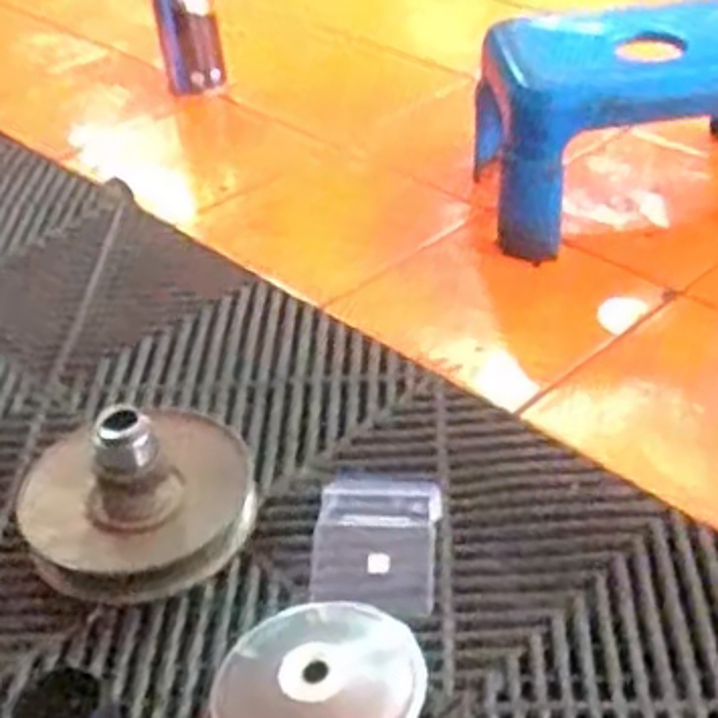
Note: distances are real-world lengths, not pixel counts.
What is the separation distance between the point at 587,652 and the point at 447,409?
0.212 metres

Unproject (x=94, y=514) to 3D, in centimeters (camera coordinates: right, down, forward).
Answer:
(-16.0, 9.4, 71.5)

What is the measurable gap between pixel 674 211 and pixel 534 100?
7.20 inches

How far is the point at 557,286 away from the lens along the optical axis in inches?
36.41

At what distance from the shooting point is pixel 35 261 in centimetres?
101.0

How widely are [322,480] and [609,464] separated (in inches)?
7.33

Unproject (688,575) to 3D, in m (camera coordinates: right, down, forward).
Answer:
(0.192, 0.126, 0.667)

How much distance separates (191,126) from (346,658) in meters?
0.814

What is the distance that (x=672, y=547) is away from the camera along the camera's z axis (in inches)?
26.86

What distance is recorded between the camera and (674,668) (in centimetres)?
61.7

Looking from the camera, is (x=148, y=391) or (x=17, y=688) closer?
(x=17, y=688)

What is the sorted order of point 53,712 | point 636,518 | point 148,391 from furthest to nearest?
1. point 148,391
2. point 636,518
3. point 53,712

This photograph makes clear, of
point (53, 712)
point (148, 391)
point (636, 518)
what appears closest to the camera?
point (53, 712)

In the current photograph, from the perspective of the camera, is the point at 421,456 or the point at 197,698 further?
the point at 421,456

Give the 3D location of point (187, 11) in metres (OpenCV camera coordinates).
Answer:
(-0.176, -0.357, 1.181)

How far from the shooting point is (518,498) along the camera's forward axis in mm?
730

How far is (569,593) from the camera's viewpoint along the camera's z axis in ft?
2.179

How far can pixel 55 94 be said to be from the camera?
145.0 centimetres

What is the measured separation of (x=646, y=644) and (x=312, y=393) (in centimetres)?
30.8

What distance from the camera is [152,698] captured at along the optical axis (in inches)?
25.09

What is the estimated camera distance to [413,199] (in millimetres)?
1076

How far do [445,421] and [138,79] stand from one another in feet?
2.392
